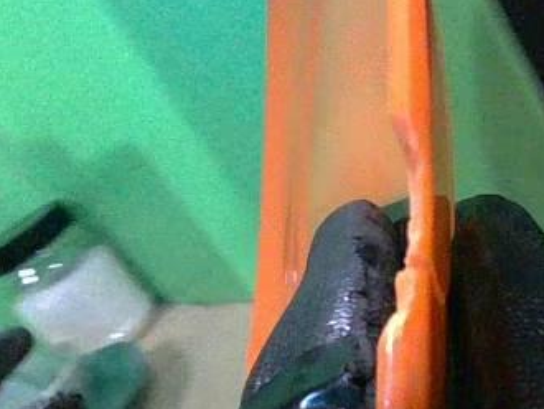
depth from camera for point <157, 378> Estimated at 62.2 cm.
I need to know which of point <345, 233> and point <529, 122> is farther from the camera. Point <529, 122> is further.
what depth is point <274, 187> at Estimated at 21.9 cm.
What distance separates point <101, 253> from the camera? I'd say 72.1 cm.
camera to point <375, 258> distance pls 7.6 cm or so.
